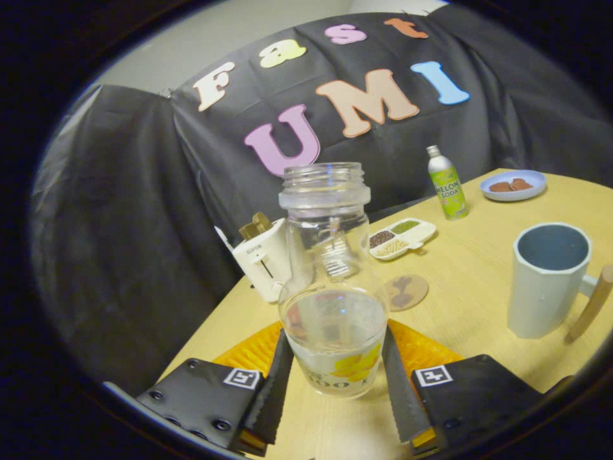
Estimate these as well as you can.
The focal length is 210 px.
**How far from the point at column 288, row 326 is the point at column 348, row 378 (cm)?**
They're about 5.6 cm apart.

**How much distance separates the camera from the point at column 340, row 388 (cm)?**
9.9 cm.

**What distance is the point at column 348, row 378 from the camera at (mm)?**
94 mm from the camera.

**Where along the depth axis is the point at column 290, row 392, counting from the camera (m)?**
The depth is 0.183 m.

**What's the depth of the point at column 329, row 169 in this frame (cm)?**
It's 8.3 cm away.

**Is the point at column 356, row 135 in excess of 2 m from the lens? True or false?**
false

